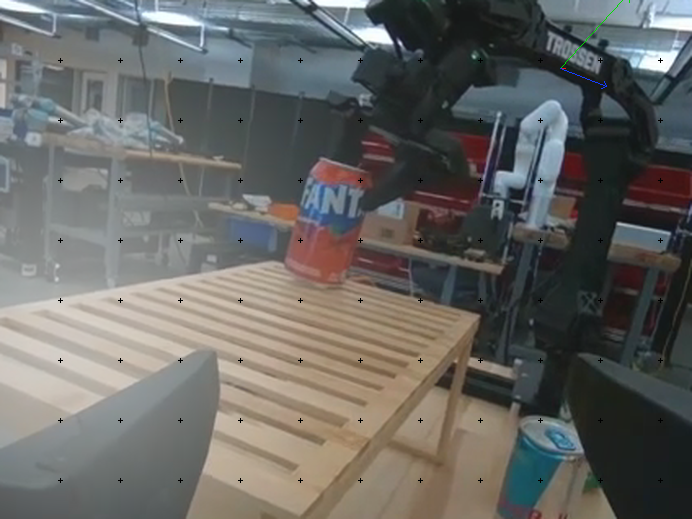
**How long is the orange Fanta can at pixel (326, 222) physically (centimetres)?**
Approximately 12.0 cm.

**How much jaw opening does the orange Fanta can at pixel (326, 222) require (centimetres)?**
Approximately 6.4 cm.

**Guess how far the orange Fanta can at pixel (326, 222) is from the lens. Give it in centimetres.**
About 52.0 cm.

